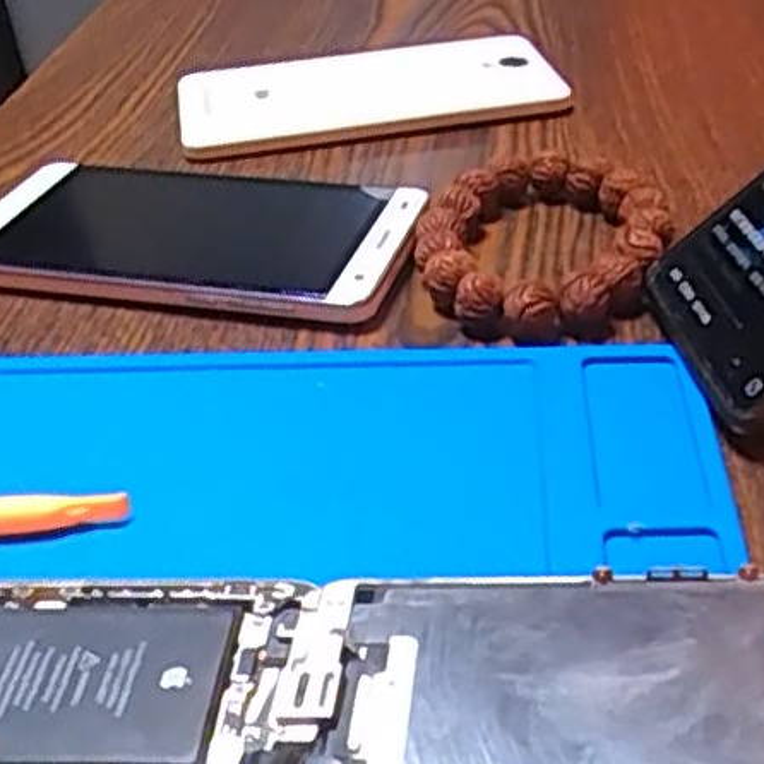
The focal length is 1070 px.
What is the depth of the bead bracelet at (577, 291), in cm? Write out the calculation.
Edges: (413, 233), (674, 233)
True span ≈ 7.9 cm
Span in the image = 674 - 413 = 261 px
Distance = focal length * true span / span in the image = 1070 * 7.9 / 261 = 32.4 cm
